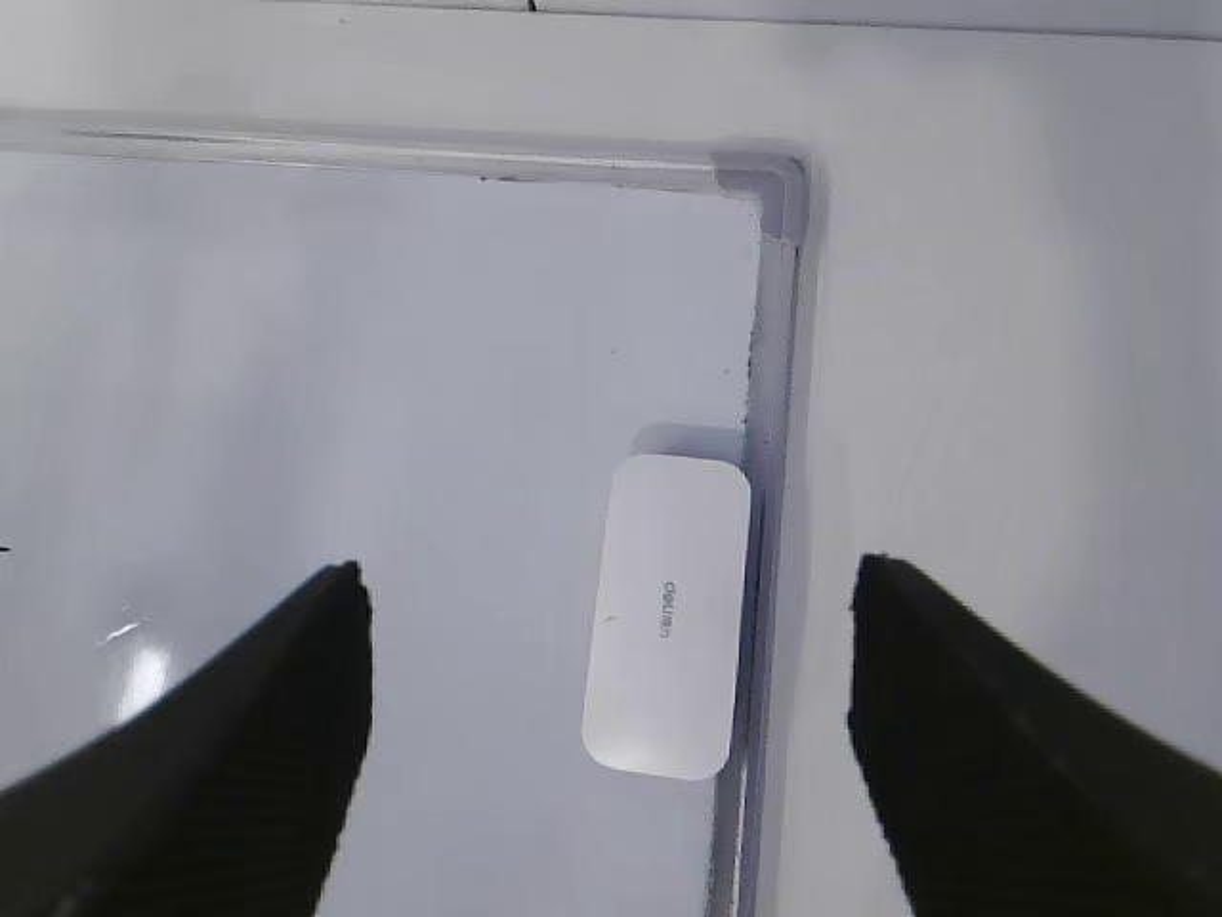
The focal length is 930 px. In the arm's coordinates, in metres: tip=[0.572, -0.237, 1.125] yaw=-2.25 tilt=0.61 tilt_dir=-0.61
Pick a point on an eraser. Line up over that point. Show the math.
Eraser: pixel (667, 616)
Where the gripper would land: (629, 605)
Gap right in the picture ≈ 0.015 m
Gap up in the picture ≈ -0.004 m
Picture right, in the arm's axes = (cos(yaw), sin(yaw)) = (cos(-2.25), sin(-2.25)) = (-0.628, -0.778)
Picture up, in the arm's axes = (-sin(yaw), cos(yaw)) = (0.778, -0.628)
Move = gap right × picture right + gap up × picture up = 0.015 × (-0.628, -0.778) + (-0.004) × (0.778, -0.628) = (-0.013, -0.009) m
New position = tip + move = (0.572, -0.237) + (-0.013, -0.009) = (0.559, -0.246) m
Length of the move = √((-0.013)² + (-0.009)²) = 0.016 m
Lined up before moving (within 0.02 m)? 0.016 < 0.02, so yes
